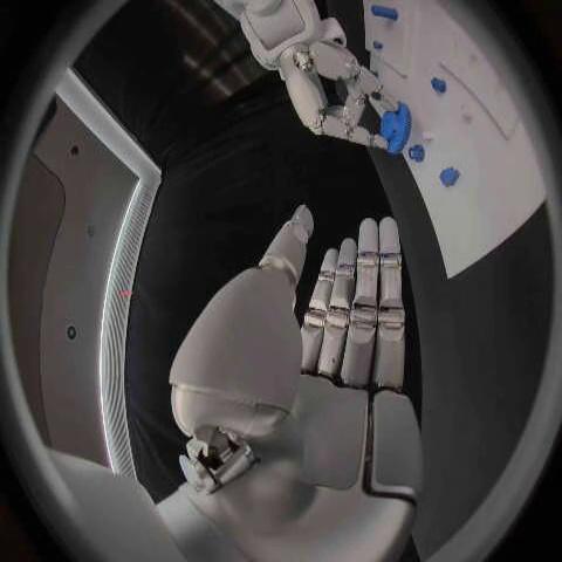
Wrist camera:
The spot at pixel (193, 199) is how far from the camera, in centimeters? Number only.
100.9
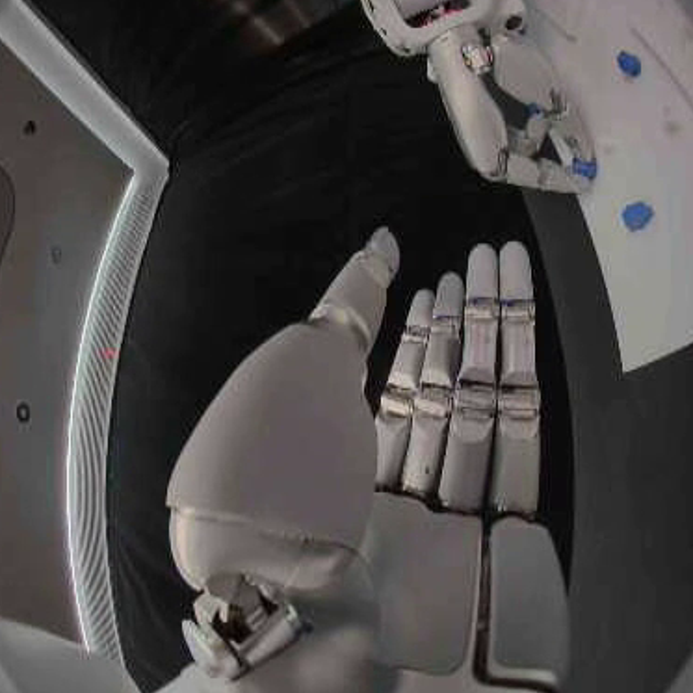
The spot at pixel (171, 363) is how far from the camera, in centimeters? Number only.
89.7
